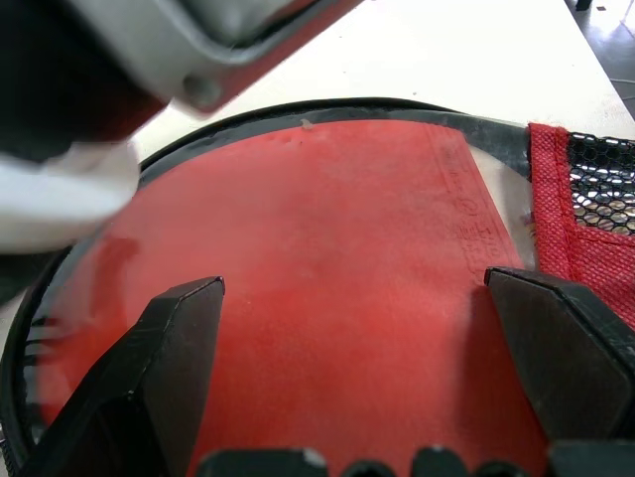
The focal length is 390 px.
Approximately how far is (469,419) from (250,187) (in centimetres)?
9.6

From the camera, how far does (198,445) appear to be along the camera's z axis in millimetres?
89

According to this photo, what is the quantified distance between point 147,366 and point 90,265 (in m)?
0.08

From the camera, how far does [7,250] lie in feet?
0.21

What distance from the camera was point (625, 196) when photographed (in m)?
0.12

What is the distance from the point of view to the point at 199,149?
15.7 centimetres

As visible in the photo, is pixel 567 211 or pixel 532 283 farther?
pixel 567 211

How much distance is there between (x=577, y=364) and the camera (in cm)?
6.8

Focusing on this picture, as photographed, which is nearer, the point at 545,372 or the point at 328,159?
the point at 545,372

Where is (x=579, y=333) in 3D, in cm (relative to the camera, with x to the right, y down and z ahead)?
(4.5, 1.6, 6.7)

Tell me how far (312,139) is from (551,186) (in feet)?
0.27

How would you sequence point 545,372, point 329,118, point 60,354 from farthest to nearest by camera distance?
point 329,118, point 60,354, point 545,372

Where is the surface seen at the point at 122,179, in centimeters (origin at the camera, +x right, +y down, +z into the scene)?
(-3.7, -1.2, 7.4)

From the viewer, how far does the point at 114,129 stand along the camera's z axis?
6.4 centimetres

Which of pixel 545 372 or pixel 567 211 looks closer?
pixel 545 372

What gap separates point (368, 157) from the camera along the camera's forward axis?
0.453ft

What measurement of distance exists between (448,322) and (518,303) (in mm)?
18

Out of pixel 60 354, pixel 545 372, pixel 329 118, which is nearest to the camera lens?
pixel 545 372

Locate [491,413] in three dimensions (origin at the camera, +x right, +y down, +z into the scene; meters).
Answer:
(0.039, 0.039, 0.086)

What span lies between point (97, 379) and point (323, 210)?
82 mm

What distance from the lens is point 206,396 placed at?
0.283ft

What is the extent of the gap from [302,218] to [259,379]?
0.05 metres

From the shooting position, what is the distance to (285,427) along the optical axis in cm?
9.1
